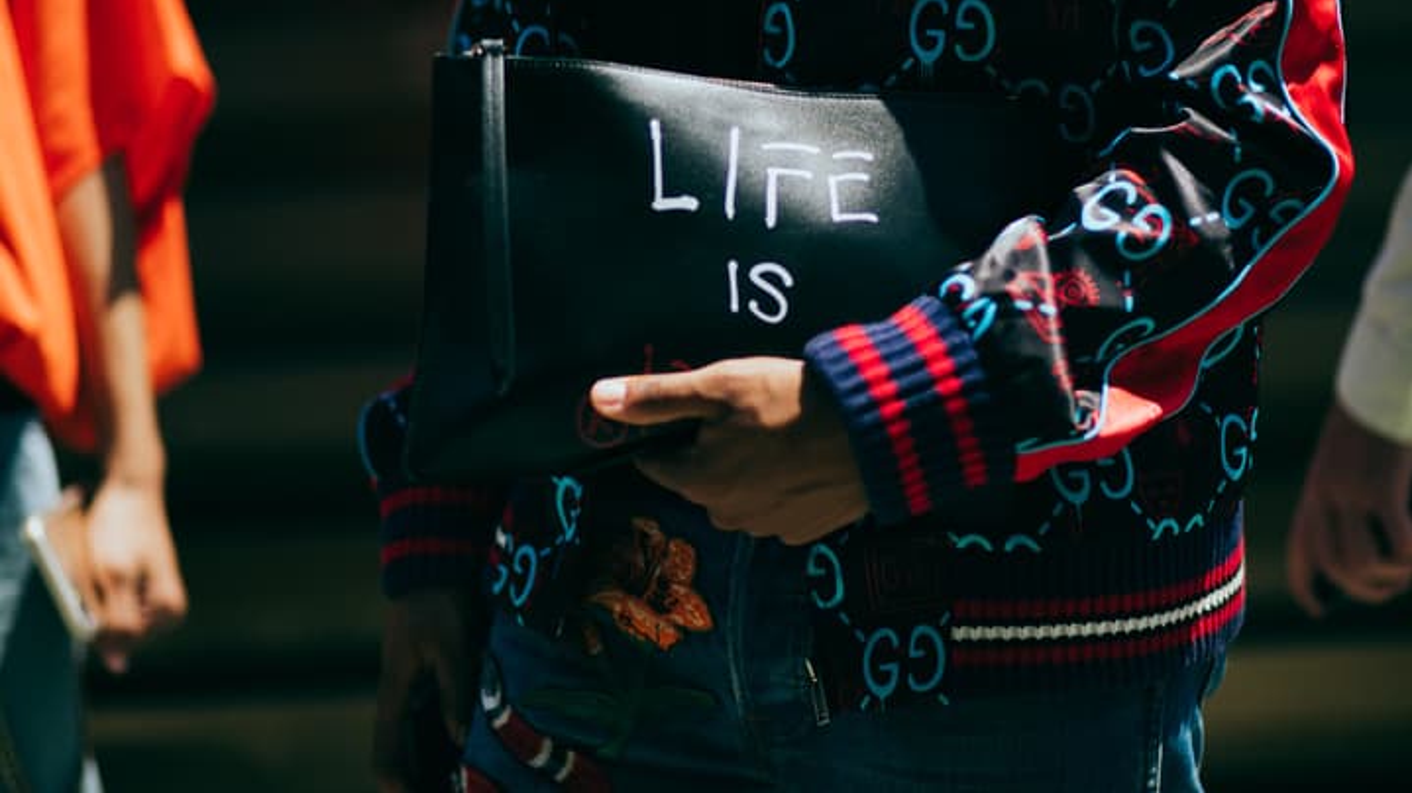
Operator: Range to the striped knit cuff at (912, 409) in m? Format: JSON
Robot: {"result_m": 1.30}
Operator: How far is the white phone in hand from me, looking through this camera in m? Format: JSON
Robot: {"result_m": 1.77}
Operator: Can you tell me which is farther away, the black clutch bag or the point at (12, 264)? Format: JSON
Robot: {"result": "point at (12, 264)"}
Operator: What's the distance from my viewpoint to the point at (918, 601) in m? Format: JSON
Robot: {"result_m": 1.39}
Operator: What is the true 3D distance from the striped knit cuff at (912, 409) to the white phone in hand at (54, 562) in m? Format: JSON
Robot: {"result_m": 0.71}
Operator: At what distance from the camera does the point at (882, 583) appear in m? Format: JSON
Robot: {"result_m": 1.38}
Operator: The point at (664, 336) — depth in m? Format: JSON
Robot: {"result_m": 1.35}
